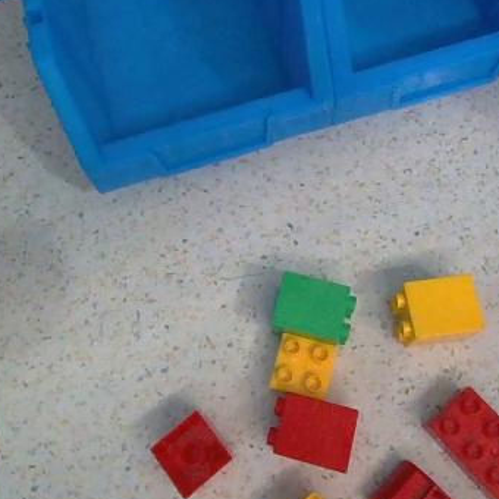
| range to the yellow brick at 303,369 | 12.4 in |
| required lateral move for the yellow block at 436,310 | Right |
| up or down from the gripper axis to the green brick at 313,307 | Down |
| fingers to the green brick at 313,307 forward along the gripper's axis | 7.5 in |
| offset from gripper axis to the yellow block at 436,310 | Right by 3.5 in; down by 4.5 in |
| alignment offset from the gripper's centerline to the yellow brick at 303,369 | Right by 0.7 in; down by 5.8 in |
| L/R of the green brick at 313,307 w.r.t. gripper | Right |
